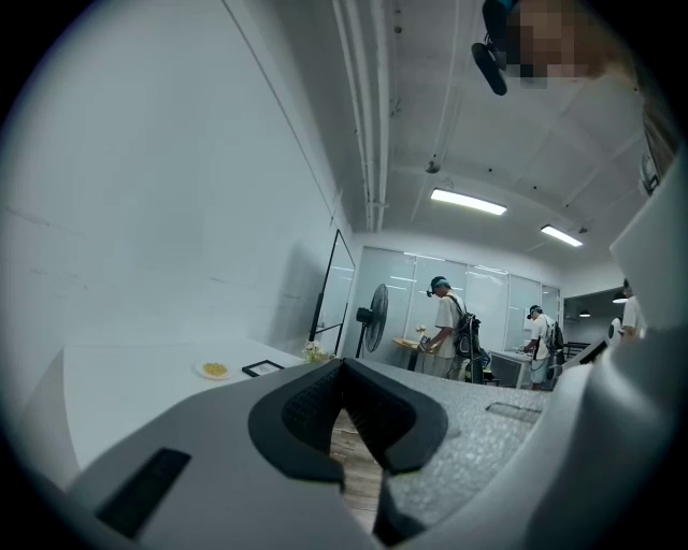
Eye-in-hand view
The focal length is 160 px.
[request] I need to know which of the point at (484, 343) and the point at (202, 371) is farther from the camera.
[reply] the point at (484, 343)
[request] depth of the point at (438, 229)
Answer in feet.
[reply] 10.8 ft
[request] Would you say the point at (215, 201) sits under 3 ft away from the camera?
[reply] yes
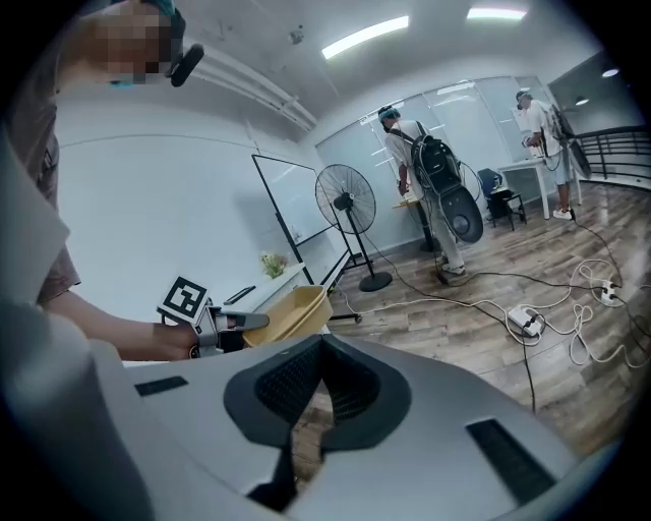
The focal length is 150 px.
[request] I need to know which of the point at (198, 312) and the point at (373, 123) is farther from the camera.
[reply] the point at (373, 123)
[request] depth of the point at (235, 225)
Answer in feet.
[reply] 3.9 ft
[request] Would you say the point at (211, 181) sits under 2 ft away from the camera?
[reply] no
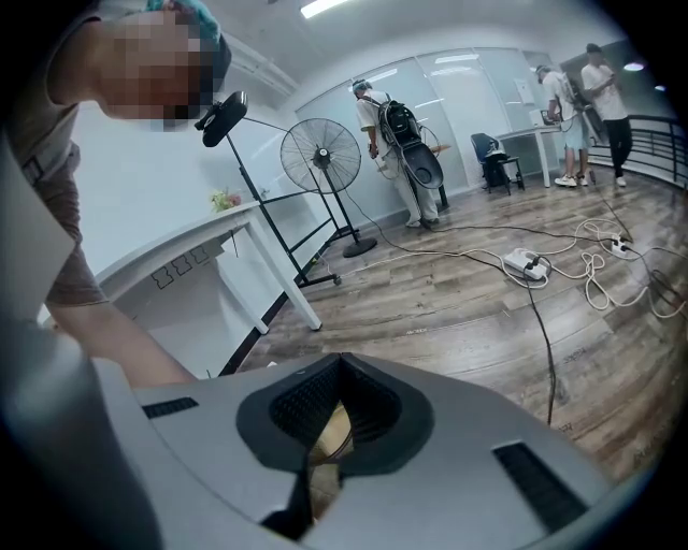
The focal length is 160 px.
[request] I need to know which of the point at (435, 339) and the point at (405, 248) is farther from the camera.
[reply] the point at (405, 248)
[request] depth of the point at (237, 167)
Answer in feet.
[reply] 4.3 ft
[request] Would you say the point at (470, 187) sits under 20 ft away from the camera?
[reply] yes
